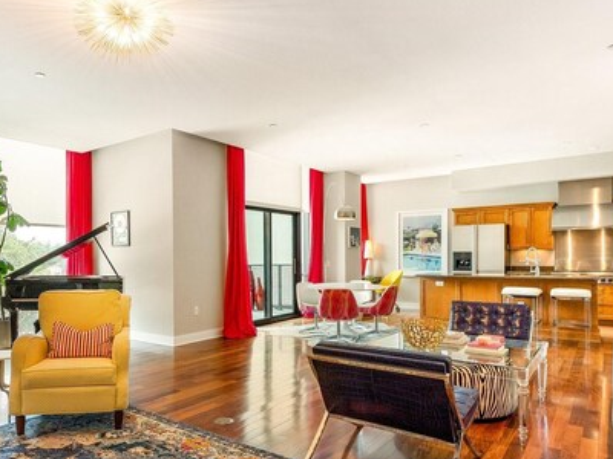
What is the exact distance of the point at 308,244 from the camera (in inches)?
386

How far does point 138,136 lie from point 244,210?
6.59ft

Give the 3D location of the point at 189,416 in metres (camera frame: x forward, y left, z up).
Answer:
(3.50, 0.91, -1.46)

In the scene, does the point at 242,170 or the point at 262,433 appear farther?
the point at 242,170

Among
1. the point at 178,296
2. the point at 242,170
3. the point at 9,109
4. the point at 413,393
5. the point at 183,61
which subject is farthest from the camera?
the point at 242,170

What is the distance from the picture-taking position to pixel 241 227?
737 centimetres

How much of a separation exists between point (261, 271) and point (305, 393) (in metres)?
4.59

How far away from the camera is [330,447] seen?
3.10m

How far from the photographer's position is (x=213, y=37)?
146 inches

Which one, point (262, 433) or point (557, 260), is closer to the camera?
point (262, 433)

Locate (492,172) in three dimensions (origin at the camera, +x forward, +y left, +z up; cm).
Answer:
(987, -355, 111)

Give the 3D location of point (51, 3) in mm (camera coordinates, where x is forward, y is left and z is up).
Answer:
(3012, 1743, 1547)

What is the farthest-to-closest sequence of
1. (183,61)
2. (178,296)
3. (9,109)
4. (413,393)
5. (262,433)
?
(178,296) → (9,109) → (183,61) → (262,433) → (413,393)

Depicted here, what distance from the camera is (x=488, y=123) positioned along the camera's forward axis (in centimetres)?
669

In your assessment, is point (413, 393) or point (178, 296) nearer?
point (413, 393)

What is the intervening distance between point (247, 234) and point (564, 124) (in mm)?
4921

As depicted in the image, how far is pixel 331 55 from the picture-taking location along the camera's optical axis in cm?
419

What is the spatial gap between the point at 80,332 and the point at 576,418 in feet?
12.7

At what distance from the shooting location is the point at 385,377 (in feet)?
8.44

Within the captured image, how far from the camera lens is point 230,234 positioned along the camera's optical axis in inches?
286

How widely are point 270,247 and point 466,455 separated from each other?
621 centimetres

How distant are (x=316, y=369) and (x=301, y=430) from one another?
829 mm

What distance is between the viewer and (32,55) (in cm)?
373
